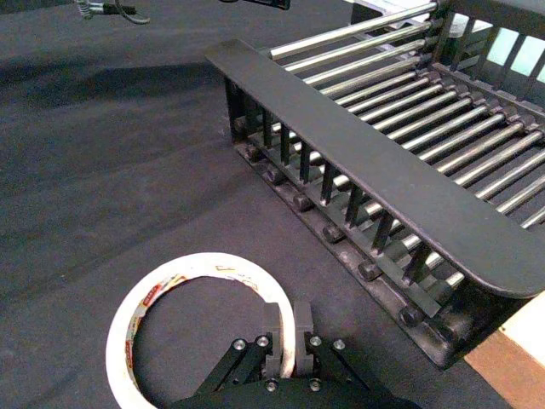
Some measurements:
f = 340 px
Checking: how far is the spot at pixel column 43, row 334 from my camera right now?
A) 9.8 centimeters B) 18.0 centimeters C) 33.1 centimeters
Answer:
B
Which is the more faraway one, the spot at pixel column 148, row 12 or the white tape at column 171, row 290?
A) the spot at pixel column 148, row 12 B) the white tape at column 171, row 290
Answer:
A
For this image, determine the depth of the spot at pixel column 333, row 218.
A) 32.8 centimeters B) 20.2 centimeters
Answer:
B
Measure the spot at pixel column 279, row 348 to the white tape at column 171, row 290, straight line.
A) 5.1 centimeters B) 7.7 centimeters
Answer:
B
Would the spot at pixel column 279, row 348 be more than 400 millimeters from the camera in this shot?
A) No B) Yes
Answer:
A
